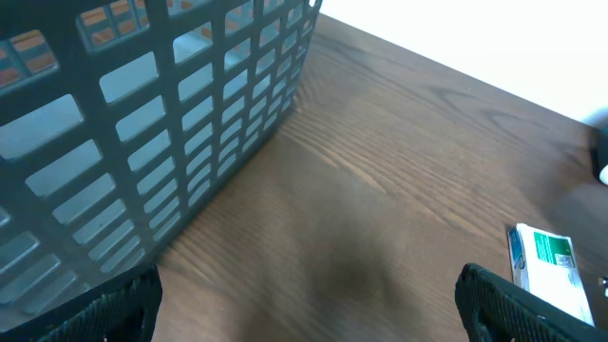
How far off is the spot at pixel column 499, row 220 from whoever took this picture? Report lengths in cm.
34.9 centimeters
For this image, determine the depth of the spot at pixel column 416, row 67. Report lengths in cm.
52.7 centimeters
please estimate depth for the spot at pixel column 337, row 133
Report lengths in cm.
39.3 centimeters
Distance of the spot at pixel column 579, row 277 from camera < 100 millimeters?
no
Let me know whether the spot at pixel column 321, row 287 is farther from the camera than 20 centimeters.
yes
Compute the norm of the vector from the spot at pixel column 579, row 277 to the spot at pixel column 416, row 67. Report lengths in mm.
374 millimeters
